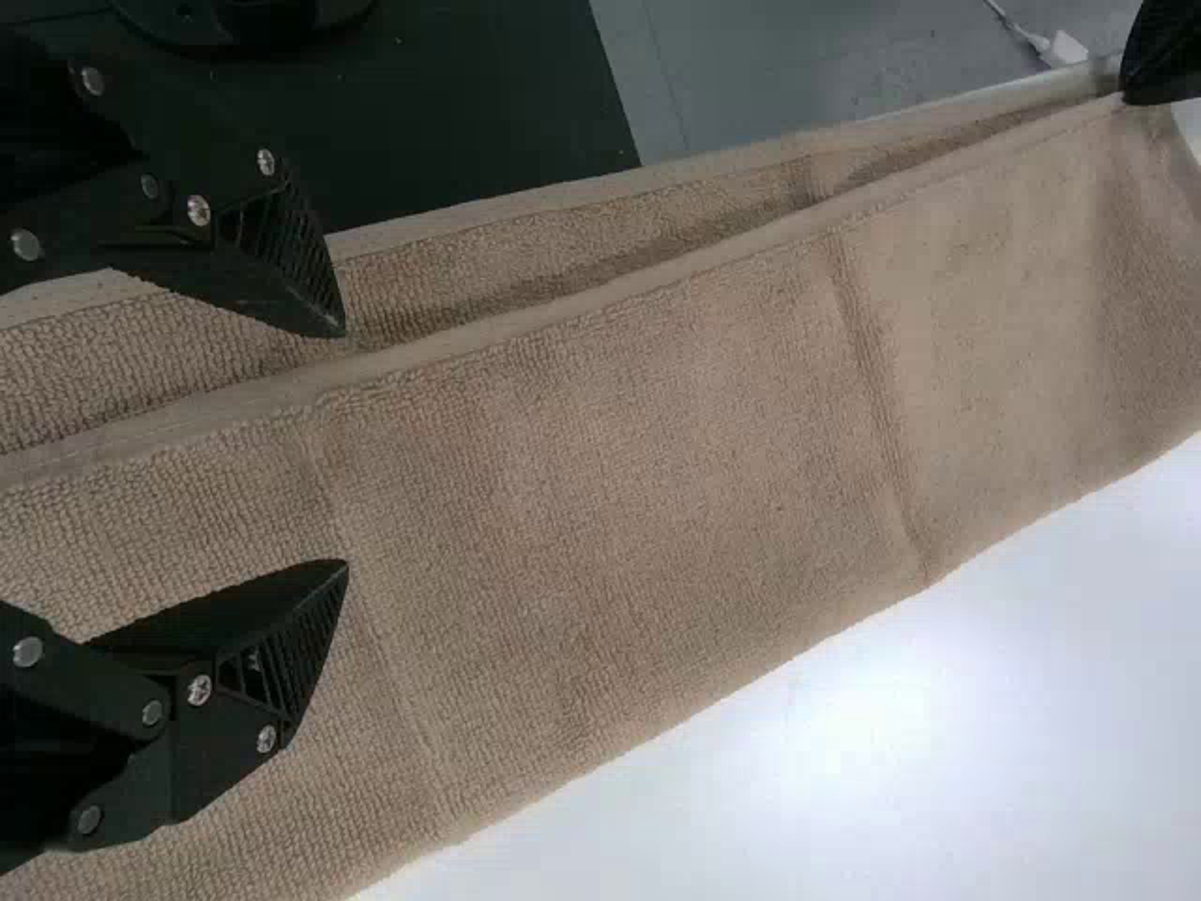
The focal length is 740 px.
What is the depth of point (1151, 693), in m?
0.366
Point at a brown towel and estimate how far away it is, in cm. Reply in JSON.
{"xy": [607, 498], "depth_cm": 24.0}
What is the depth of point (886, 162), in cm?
28.3
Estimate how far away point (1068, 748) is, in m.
0.346
